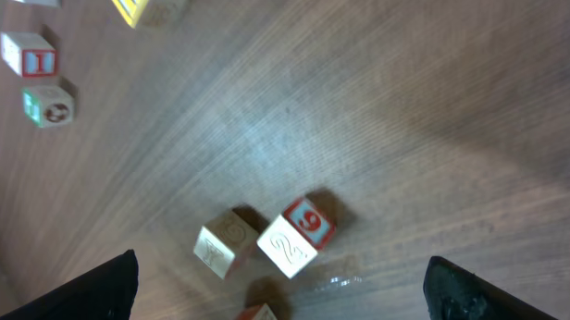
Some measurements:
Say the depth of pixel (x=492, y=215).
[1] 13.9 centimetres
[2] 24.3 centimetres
1
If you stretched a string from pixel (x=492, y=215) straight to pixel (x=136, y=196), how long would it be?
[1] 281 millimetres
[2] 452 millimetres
1
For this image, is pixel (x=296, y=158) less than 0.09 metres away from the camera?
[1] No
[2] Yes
1
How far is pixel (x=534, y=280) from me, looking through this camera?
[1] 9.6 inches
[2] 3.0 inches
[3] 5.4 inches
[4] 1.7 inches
3
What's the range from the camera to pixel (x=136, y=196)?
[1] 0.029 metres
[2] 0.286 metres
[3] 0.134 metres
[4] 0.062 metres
2
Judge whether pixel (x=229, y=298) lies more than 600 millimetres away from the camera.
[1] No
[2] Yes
1
